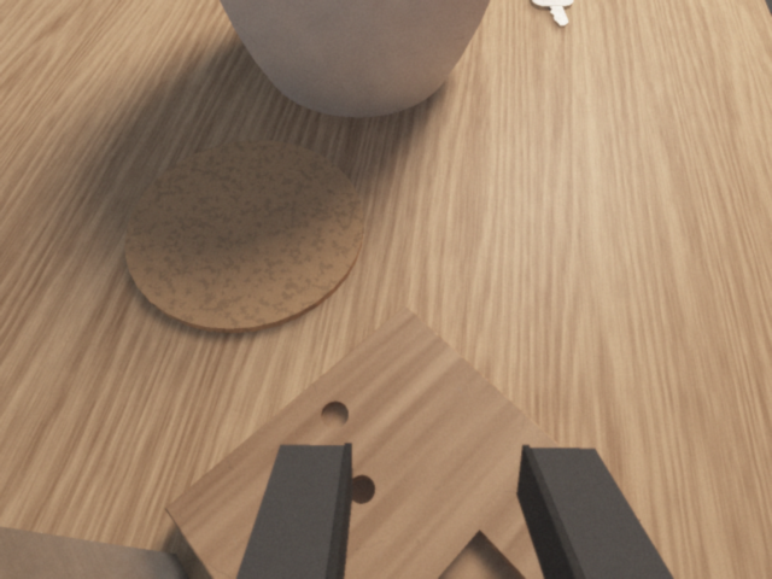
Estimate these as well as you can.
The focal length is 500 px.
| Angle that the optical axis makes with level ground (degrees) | 60 |
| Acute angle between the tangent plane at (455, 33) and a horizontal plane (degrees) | 78 |
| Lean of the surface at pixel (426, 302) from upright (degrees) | 90 |
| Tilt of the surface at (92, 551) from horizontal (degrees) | 90 |
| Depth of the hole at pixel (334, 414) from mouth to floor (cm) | 0.4 |
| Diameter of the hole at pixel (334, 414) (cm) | 0.9 |
